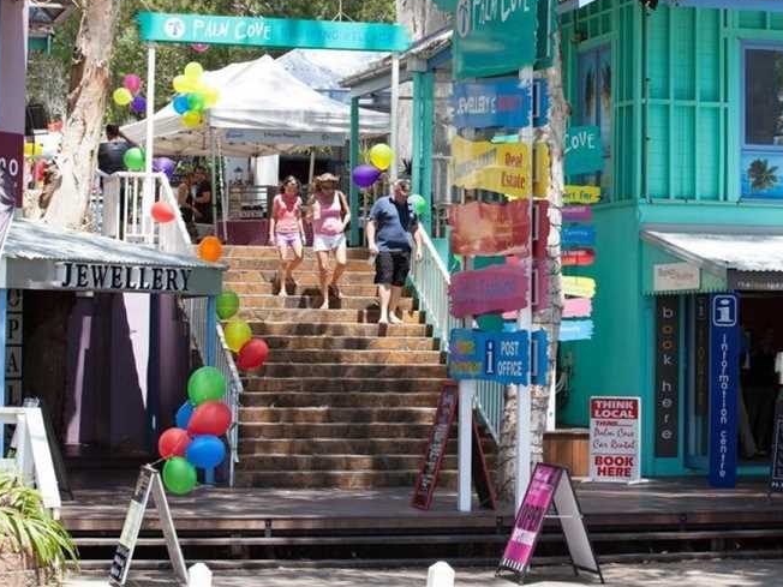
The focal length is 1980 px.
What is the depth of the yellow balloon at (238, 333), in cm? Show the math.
Edge pixels: (236, 318), (236, 352)
Real size ≈ 34.8 cm
Size in the image = 352 - 318 = 34 px
Depth = focal length · real size / size in the image = 1980 · 34.8 / 34 = 2026.6 cm
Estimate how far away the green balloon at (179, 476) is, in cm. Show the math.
Edge pixels: (179, 456), (179, 496)
Real size ≈ 33.6 cm
Size in the image = 496 - 456 = 40 px
Depth = focal length · real size / size in the image = 1980 · 33.6 / 40 = 1663.2 cm
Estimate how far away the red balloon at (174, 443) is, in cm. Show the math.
Edge pixels: (157, 441), (190, 441)
Real size ≈ 28.1 cm
Size in the image = 190 - 157 = 33 px
Depth = focal length · real size / size in the image = 1980 · 28.1 / 33 = 1686.0 cm
